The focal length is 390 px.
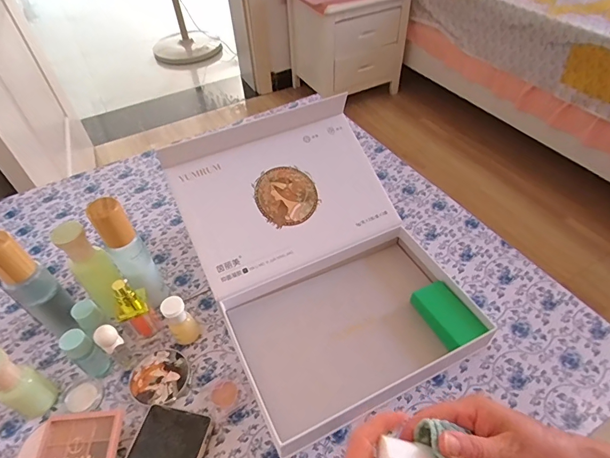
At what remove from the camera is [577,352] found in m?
0.482

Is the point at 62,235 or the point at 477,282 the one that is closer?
the point at 62,235

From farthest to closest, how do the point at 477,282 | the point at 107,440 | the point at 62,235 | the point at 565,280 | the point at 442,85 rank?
the point at 442,85 → the point at 565,280 → the point at 477,282 → the point at 62,235 → the point at 107,440

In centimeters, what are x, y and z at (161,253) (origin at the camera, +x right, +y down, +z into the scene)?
(-22.5, 3.9, 62.0)

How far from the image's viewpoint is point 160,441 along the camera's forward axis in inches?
15.97

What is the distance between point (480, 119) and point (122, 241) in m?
1.795

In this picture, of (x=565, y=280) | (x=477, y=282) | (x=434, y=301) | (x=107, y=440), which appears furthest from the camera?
(x=565, y=280)

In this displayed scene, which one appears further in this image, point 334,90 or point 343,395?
point 334,90

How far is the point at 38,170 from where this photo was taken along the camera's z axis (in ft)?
3.371

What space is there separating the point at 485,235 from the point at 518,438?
0.410 m

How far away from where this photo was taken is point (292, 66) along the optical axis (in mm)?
2157

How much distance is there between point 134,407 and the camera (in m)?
0.455

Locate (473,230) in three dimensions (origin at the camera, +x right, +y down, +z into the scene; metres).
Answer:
(0.270, 0.002, 0.628)

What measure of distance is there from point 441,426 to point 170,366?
33.5 centimetres

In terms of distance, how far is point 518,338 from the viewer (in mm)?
497

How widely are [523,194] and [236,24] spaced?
1.653m

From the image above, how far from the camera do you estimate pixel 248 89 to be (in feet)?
7.877

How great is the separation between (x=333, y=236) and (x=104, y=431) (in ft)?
1.166

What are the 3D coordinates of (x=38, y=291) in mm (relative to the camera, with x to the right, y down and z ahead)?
(-296, 69, 437)

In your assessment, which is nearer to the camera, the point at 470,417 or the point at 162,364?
the point at 470,417

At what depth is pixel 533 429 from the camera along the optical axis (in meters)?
0.268

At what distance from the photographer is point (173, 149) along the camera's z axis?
0.550 meters

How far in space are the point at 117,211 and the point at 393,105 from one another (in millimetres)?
1901
